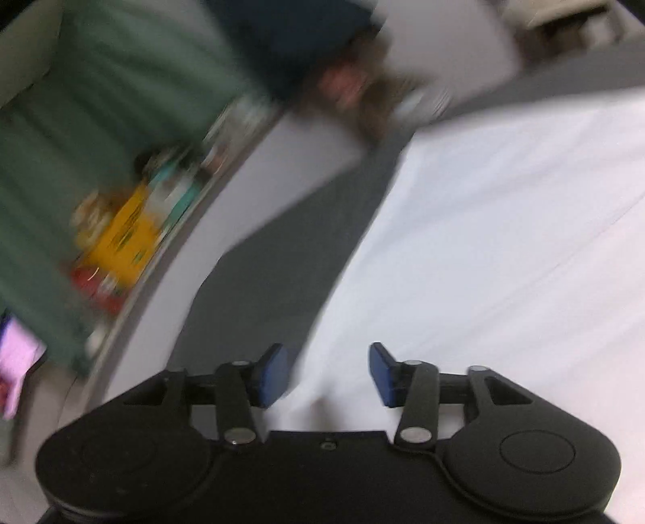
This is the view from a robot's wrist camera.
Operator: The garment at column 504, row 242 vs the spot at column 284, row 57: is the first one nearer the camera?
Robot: Yes.
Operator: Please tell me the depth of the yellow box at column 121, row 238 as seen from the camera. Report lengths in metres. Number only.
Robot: 0.92
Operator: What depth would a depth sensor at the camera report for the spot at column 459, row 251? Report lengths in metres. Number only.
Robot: 0.24
